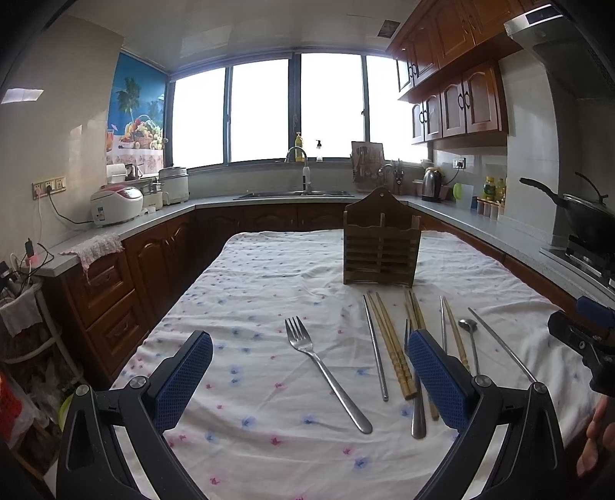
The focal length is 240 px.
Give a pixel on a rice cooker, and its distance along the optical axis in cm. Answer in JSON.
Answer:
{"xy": [115, 203], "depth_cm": 92.2}

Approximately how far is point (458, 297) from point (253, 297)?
15.26 inches

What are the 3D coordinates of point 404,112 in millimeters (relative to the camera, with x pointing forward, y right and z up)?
(1813, 898, 1458)

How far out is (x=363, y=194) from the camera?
1.71 meters

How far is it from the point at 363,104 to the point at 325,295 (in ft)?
7.01

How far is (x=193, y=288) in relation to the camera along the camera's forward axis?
43.7cm

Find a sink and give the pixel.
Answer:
(300, 193)

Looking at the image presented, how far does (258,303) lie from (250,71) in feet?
7.83

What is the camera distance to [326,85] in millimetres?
1762

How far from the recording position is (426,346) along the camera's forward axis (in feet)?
0.29

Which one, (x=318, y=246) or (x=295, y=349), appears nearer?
(x=295, y=349)

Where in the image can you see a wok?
[584,215]

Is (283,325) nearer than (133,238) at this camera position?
Yes

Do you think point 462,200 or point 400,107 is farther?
point 400,107

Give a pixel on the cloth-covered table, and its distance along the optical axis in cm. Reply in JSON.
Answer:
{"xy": [261, 292], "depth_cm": 42.9}

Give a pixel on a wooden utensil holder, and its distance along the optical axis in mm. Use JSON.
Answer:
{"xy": [380, 248], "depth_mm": 427}

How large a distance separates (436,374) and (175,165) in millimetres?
2640

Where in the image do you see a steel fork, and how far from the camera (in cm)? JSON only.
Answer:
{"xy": [323, 369], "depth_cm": 25.3}

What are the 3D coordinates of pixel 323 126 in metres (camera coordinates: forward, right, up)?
(1.912, 0.110, 1.253)

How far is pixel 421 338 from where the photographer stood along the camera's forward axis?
0.308ft

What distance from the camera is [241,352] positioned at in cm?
27.9

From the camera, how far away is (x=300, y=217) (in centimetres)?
147.7

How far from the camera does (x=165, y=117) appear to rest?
5.721 feet
